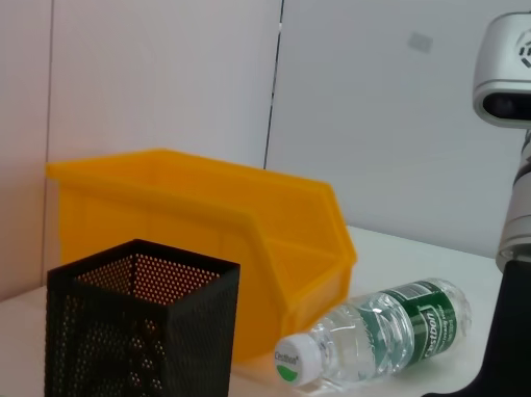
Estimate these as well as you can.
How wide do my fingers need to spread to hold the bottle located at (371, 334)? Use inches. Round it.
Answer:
Looks like 2 in.
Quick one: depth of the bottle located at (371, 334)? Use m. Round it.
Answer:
0.44 m.
